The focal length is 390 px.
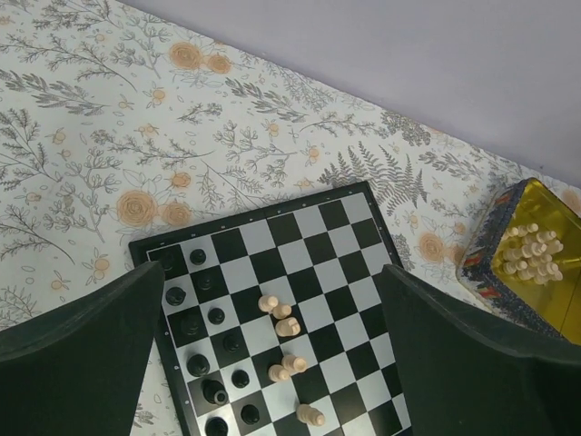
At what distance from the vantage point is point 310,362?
1.282ft

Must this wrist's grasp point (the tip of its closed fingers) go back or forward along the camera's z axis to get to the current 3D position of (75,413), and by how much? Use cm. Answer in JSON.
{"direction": "back", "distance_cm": 6.7}

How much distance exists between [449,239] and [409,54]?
0.24 meters

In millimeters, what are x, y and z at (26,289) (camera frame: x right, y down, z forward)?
(-238, 64, 341)

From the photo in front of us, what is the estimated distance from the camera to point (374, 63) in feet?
1.58

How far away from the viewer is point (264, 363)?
0.38 metres

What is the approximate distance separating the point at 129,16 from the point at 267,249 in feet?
1.06

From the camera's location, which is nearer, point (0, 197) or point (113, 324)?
point (113, 324)

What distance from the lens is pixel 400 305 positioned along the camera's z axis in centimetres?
12.5

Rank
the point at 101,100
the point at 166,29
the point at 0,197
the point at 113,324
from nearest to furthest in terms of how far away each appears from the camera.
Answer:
the point at 113,324 < the point at 0,197 < the point at 101,100 < the point at 166,29

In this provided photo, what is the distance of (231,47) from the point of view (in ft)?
1.62

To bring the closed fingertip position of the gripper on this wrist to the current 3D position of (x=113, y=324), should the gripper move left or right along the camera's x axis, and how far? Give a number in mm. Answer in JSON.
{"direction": "left", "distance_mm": 40}

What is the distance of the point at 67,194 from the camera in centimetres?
37.7

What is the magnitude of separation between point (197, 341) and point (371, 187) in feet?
0.92

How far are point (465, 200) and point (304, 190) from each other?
0.24 m

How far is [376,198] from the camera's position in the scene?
19.62 inches

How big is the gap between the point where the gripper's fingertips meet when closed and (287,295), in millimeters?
262

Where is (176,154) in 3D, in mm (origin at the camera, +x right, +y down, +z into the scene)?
(-126, -69, 427)

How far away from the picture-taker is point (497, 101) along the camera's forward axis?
50.3cm

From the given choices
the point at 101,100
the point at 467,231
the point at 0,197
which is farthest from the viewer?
the point at 467,231

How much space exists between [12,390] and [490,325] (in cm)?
9.4

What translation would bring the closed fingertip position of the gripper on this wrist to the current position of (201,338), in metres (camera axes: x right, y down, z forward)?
(-0.077, 0.093, 0.214)

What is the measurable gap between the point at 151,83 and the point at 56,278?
0.24m

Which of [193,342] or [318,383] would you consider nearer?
[193,342]

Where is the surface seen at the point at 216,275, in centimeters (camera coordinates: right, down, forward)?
(-7.4, 5.7, 38.6)

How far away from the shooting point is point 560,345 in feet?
0.25

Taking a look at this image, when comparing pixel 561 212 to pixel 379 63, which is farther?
pixel 561 212
